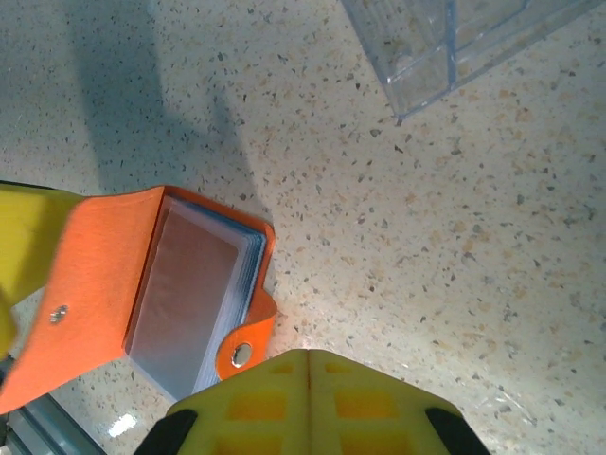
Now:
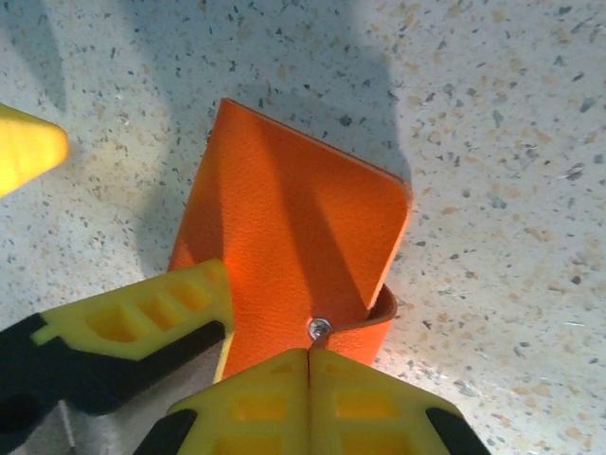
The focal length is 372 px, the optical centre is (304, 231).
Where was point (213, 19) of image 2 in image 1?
[173, 140]
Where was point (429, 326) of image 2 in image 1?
[297, 330]
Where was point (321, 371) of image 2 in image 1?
on the gripper
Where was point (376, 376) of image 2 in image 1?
on the gripper
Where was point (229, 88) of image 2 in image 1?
[182, 181]
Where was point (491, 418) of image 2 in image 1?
hidden
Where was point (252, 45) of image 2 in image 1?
[193, 155]
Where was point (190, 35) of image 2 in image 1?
[162, 150]
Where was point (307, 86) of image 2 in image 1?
[222, 177]
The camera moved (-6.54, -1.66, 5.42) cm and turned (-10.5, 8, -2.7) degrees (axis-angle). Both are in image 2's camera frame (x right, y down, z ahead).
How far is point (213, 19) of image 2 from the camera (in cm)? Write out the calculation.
In image 1: (173, 140)
Lens distortion: small
Without the rotation = (173, 140) rotated by (10.5, -8, 2.7) degrees = (106, 46)
Parallax in x = 106 - 213 = -107 px
Pixels from centre = 106 - 304 = -198 px
Depth = (focal length * move right - pixels from centre * move ahead) / parallax = (372 * (-6.54) - (-198) * 5.42) / (-107) = (-2432.88 - (-1073.16)) / (-107) = -1359.72 / (-107) = 12.7 cm
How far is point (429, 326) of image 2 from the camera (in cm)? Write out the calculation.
In image 1: (297, 330)
Lens distortion: small
Without the rotation = (297, 330) rotated by (10.5, -8, 2.7) degrees = (242, 259)
Parallax in x = 242 - 429 = -187 px
Pixels from centre = 242 - 304 = -62 px
Depth = (focal length * move right - pixels from centre * move ahead) / parallax = (372 * (-6.54) - (-62) * 5.42) / (-187) = (-2432.88 - (-336.04)) / (-187) = -2096.84 / (-187) = 11.2 cm
